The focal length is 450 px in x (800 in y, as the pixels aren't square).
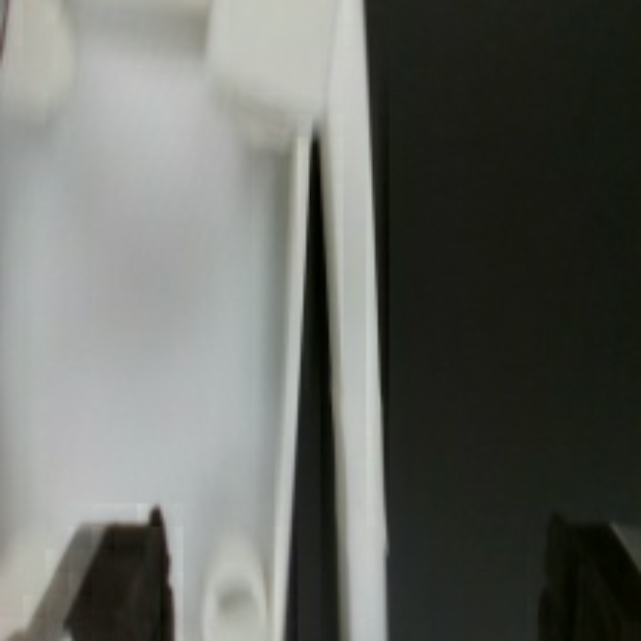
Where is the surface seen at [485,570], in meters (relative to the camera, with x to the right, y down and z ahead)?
(0.107, 0.096, 0.302)

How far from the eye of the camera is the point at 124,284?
0.236 metres

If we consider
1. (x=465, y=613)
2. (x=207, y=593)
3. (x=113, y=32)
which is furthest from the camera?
(x=465, y=613)

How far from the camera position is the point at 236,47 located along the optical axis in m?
0.131

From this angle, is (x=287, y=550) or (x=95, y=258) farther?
(x=287, y=550)

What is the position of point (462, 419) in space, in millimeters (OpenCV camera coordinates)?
(87, 37, 287)

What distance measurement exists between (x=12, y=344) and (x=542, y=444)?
1.026ft

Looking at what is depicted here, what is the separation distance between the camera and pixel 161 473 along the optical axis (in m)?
0.250

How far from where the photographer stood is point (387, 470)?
0.280 metres

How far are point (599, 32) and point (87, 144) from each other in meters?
0.296

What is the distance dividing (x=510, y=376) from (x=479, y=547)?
67 millimetres

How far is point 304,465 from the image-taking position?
267 millimetres

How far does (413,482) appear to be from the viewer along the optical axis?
28.5 cm

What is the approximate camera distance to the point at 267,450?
0.854ft

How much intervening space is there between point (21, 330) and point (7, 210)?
0.034 metres

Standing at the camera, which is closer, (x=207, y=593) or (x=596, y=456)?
(x=207, y=593)

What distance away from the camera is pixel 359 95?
8.84 inches

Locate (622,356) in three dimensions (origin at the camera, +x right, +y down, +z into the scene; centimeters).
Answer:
(20.1, 1.6, 30.6)

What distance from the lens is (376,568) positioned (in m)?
0.254

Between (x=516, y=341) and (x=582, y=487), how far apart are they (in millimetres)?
81

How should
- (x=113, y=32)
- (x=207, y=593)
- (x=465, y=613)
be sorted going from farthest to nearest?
(x=465, y=613), (x=207, y=593), (x=113, y=32)

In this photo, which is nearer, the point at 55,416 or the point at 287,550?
the point at 55,416

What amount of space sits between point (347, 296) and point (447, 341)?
0.262 ft
